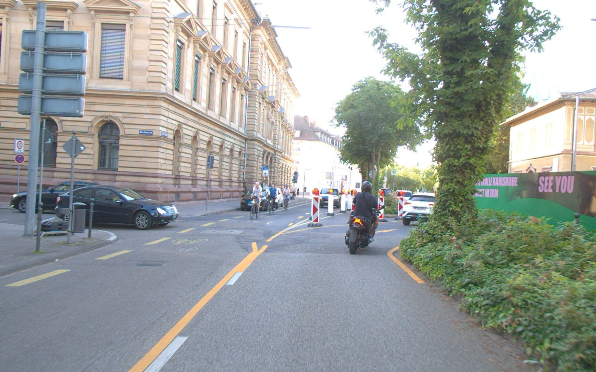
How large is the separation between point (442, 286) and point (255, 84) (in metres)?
42.8

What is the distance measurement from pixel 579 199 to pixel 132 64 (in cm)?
2282

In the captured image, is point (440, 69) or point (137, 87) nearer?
point (440, 69)

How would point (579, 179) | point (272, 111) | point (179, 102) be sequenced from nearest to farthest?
point (579, 179)
point (179, 102)
point (272, 111)

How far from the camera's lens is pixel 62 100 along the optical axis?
14118mm

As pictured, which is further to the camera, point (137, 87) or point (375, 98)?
point (375, 98)

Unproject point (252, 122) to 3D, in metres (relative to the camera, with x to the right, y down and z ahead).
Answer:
(-4.28, -5.68, 49.36)

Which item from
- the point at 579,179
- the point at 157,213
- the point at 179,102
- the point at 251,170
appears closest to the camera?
the point at 579,179

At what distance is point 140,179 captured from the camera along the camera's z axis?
2731 cm

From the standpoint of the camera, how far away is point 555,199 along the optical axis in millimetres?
12066

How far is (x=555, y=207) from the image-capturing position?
12.1 metres

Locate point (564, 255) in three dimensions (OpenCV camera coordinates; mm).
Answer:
(3985, 988, 7844)

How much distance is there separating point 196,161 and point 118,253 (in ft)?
73.3

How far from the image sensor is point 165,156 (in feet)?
92.4

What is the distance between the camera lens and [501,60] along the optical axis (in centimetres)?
1070

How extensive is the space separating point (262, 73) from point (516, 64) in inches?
1694

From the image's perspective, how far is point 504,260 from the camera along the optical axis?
7654 mm

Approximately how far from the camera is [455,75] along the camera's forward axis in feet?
35.8

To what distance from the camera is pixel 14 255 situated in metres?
11.0

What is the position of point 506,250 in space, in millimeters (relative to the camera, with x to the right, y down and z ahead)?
(3148, 933, 7916)

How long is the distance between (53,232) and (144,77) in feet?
48.0

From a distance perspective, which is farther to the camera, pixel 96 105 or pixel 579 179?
pixel 96 105

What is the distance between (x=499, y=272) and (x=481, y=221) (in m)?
3.98
